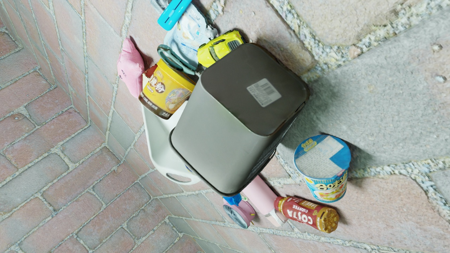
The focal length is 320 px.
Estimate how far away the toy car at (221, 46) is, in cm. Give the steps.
Edge pixels: (198, 61), (240, 33)
Actual span parallel to the image plane ~ 9.6 cm
Span in pixels = sqrt((240 - 198)**2 + (61 - 33)**2) = 50 px
Depth = focal length * actual span / span in pixels = 320 * 9.6 / 50 = 61.4 cm
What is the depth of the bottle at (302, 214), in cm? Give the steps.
Edge pixels: (273, 202), (337, 223)
Actual span parallel to the image plane ~ 16.7 cm
Span in pixels = sqrt((337 - 273)**2 + (223 - 202)**2) = 67 px
Depth = focal length * actual span / span in pixels = 320 * 16.7 / 67 = 79.8 cm
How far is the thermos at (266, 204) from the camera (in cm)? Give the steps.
Edge pixels: (249, 183), (285, 222)
Actual span parallel to the image plane ~ 14.9 cm
Span in pixels = sqrt((285 - 249)**2 + (222 - 183)**2) = 53 px
Depth = focal length * actual span / span in pixels = 320 * 14.9 / 53 = 90.0 cm
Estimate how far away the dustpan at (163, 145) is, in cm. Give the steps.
Edge pixels: (184, 102), (198, 182)
Actual span parallel to the image plane ~ 24.1 cm
Span in pixels = sqrt((198 - 184)**2 + (182 - 102)**2) = 81 px
Depth = focal length * actual span / span in pixels = 320 * 24.1 / 81 = 95.2 cm
